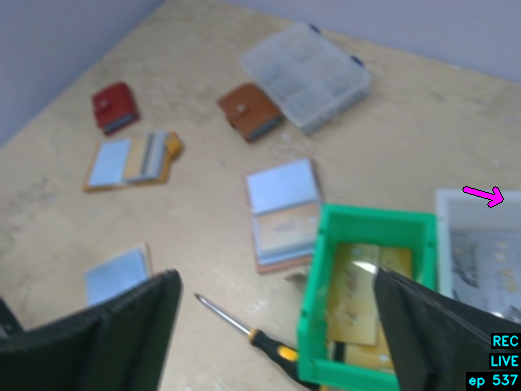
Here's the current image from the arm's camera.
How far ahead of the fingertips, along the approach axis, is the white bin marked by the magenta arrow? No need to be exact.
16 cm
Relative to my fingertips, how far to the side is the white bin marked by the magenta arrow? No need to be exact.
Right 22 cm
